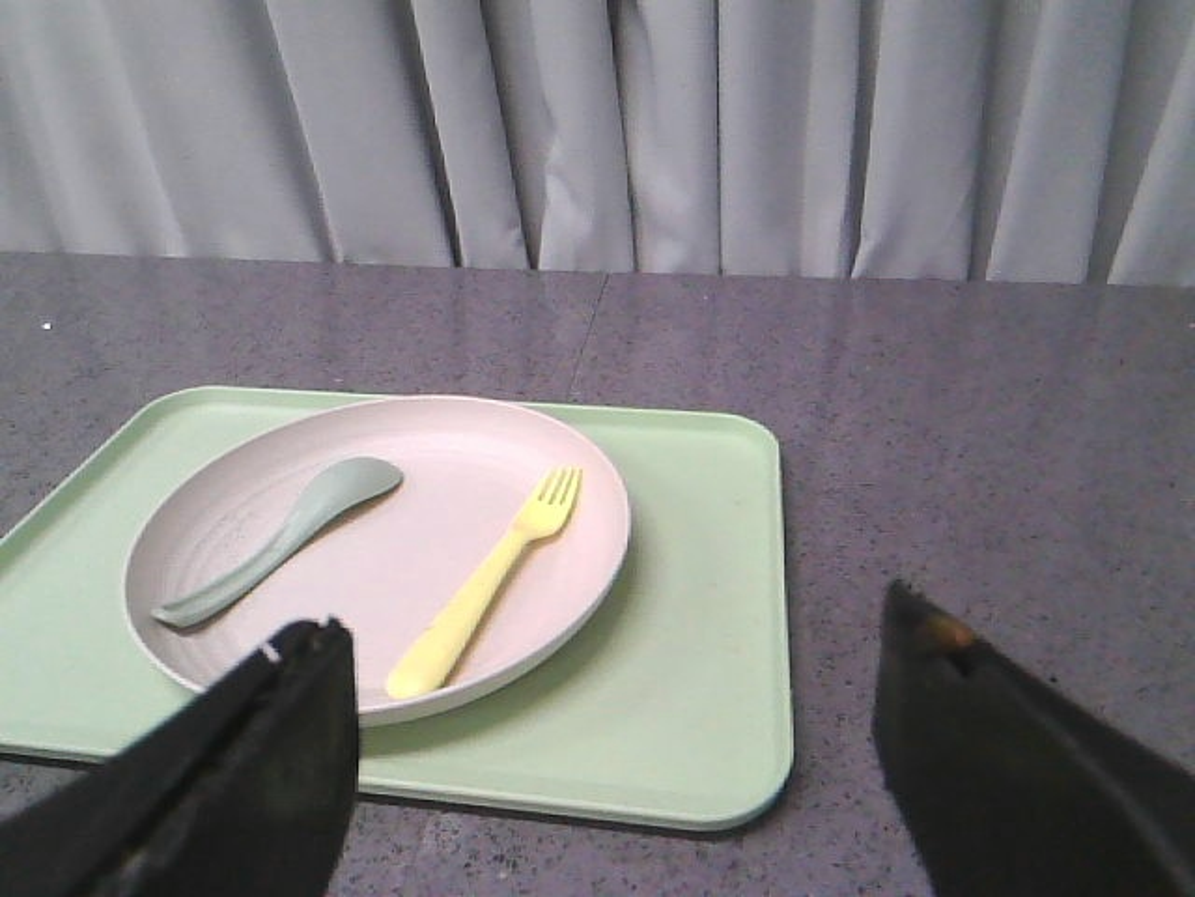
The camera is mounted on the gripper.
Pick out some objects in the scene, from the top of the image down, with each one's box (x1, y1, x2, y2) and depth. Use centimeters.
gray curtain: [0, 0, 1195, 286]; 65.9 cm
green tray: [0, 387, 794, 830]; 36.6 cm
pink plate: [125, 396, 629, 725]; 44.0 cm
gray spoon: [151, 458, 403, 628]; 47.5 cm
yellow fork: [387, 467, 581, 699]; 37.5 cm

